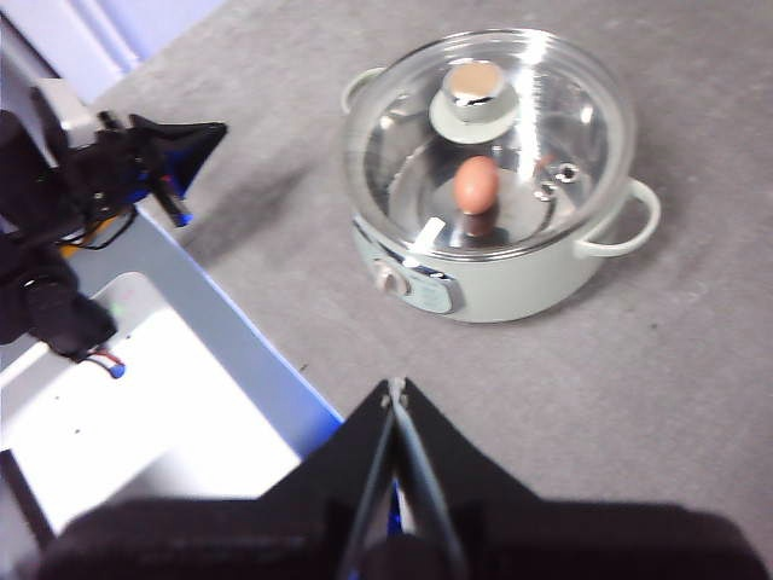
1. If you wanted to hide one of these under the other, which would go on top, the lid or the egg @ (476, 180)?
the lid
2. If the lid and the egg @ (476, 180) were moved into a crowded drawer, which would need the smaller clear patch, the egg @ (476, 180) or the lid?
the egg
